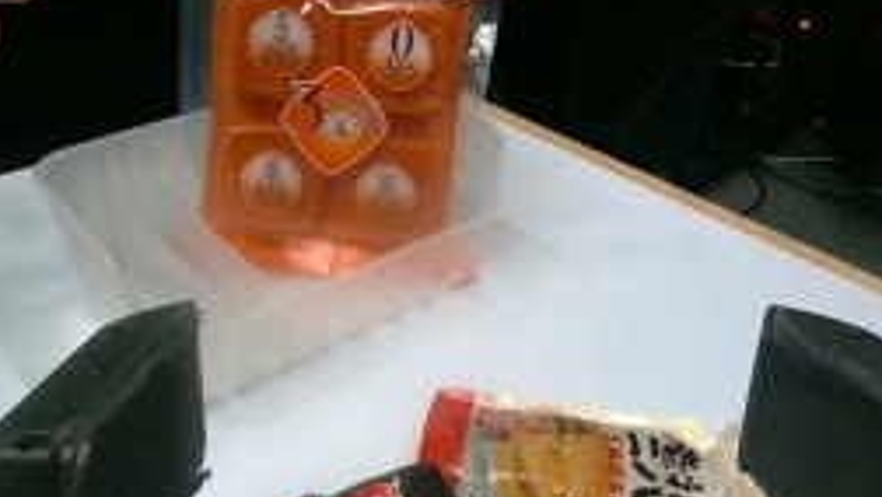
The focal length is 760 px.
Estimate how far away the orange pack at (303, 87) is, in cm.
44.8
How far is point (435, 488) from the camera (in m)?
0.321
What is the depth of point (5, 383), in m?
0.398
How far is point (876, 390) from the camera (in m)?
0.076
